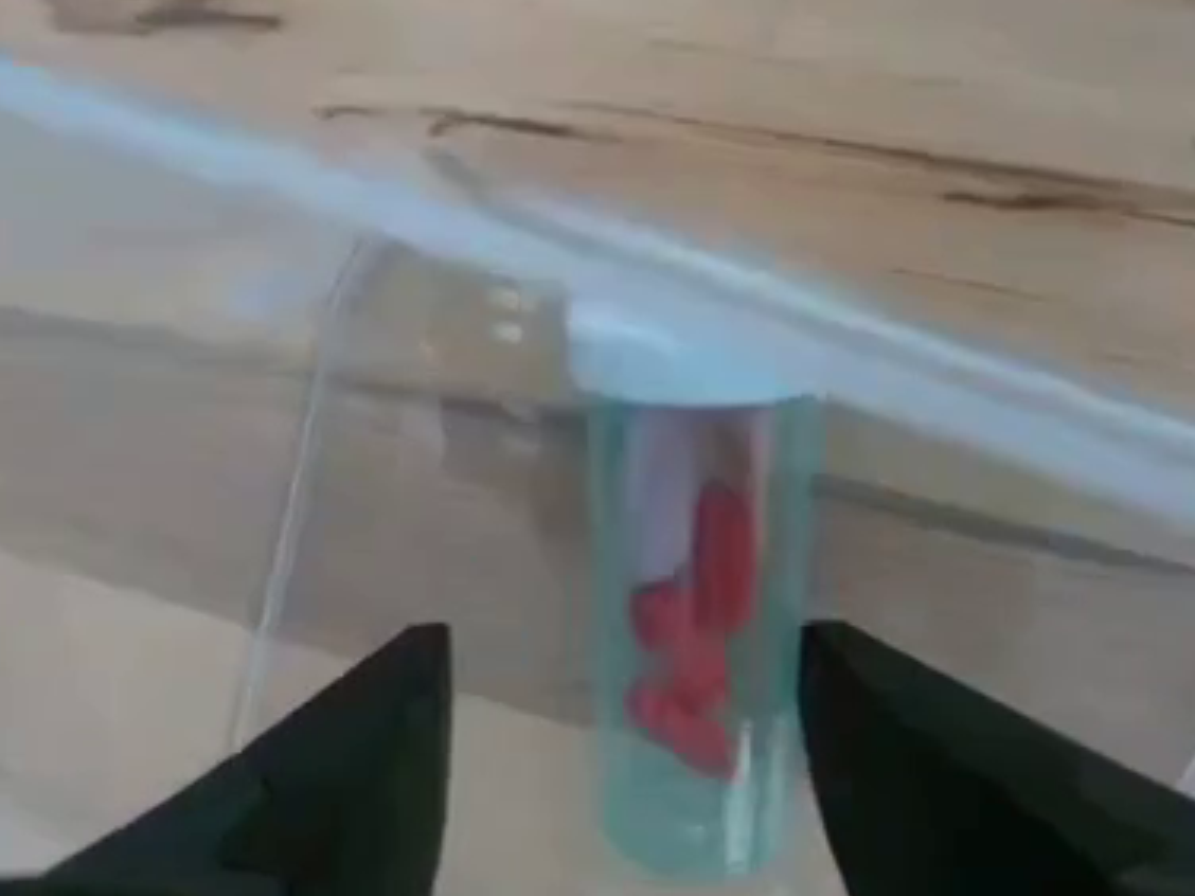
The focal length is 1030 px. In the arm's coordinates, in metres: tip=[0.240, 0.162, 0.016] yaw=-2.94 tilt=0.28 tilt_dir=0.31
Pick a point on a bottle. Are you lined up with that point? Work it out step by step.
Bottle: at (703, 652)
Spot straight below the gripper: (668, 598)
Offset right in the picture: about 0.004 m
Offset up in the picture: about -0.006 m
Picture right, in the arm's axes = (cos(yaw), sin(yaw)) = (cos(-2.94), sin(-2.94)) = (-0.980, -0.200)
Picture up, in the arm's axes = (-sin(yaw), cos(yaw)) = (0.200, -0.980)
Move = offset right * picture right + offset up * picture up = 0.004 * (-0.980, -0.200) + (-0.006) * (0.200, -0.980) = (-0.005, 0.005) m
New position = tip + move = (0.240, 0.162) + (-0.005, 0.005) = (0.235, 0.167) m
Distance to move = sqrt((-0.005)^2 + 0.005^2) = 0.007 m
Lined up (within 0.02 m)? 0.007 < 0.02, so yes
